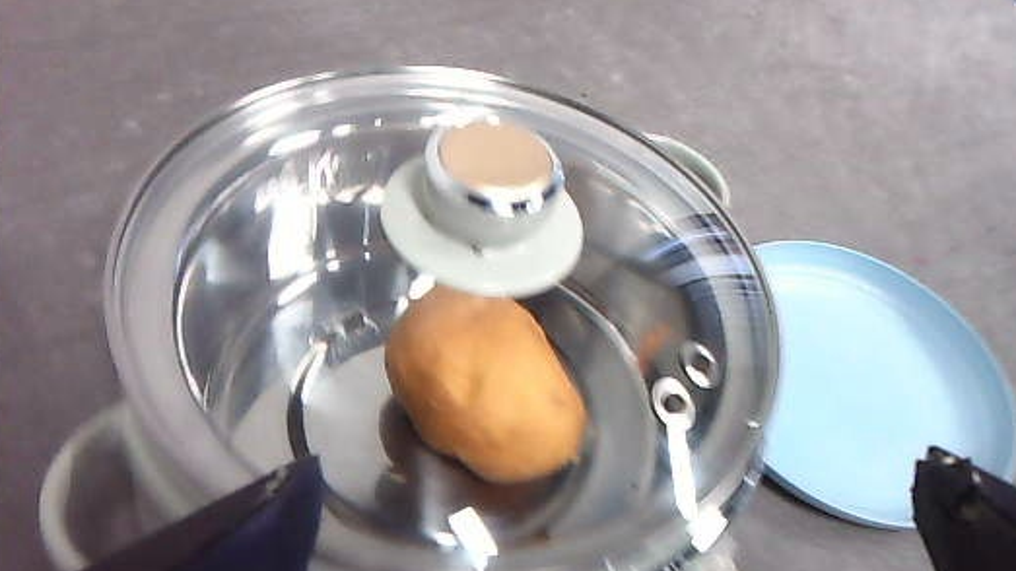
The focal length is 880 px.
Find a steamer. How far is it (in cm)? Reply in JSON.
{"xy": [416, 420], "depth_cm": 37.1}
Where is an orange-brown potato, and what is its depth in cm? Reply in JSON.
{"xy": [486, 385], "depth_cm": 34.8}
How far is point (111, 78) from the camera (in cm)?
54.1
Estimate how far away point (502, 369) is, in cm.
35.2
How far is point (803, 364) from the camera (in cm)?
52.8
